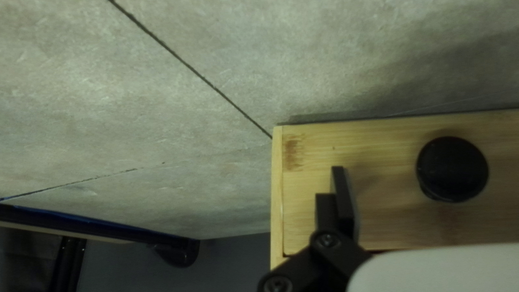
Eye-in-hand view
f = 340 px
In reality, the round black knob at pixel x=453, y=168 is 3.3 centimeters wide.
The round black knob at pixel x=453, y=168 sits 16.2 centimeters from the camera.
